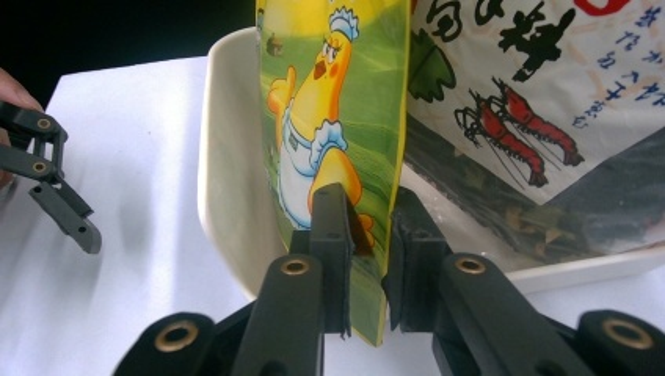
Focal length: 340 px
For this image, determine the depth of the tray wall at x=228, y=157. 0.142 m.
